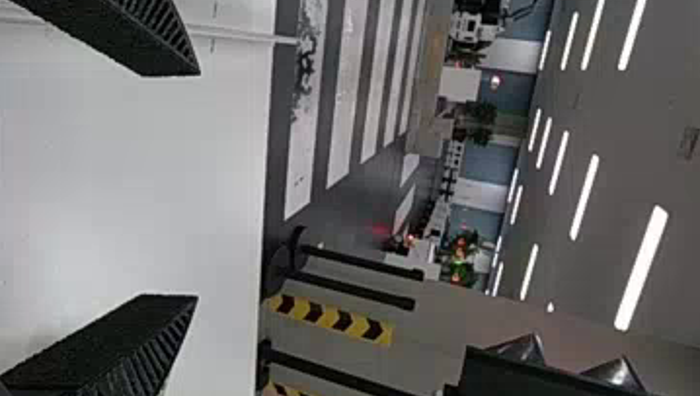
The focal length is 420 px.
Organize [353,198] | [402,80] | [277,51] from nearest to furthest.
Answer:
[277,51] → [353,198] → [402,80]

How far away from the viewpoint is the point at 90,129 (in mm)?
336

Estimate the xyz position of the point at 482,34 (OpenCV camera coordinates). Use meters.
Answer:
(2.804, -3.474, 8.824)

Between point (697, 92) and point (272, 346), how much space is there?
383.9 cm

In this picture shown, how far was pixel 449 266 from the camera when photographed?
10.689 metres

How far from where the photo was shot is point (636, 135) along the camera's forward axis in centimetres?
446.5

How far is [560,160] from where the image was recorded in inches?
311.56

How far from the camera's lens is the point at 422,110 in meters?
6.726

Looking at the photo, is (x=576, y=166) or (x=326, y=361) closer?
(x=326, y=361)

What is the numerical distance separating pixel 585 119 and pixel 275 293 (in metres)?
6.101

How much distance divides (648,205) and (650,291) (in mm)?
828

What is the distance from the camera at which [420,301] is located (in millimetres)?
2876

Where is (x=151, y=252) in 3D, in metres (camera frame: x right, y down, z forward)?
(-0.206, 0.056, 0.437)

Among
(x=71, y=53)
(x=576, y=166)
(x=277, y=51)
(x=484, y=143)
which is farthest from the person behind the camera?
(x=484, y=143)

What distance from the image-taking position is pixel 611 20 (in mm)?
6305

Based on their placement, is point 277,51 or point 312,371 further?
point 277,51

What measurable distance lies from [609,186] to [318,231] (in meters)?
3.745

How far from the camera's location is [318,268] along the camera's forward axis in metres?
3.244

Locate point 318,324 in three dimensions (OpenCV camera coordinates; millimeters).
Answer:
(-191, 773, 2603)

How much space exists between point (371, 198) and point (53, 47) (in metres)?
4.717

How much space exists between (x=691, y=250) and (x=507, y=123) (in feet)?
37.448

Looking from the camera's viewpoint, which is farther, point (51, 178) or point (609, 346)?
point (609, 346)

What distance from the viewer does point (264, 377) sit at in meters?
2.713
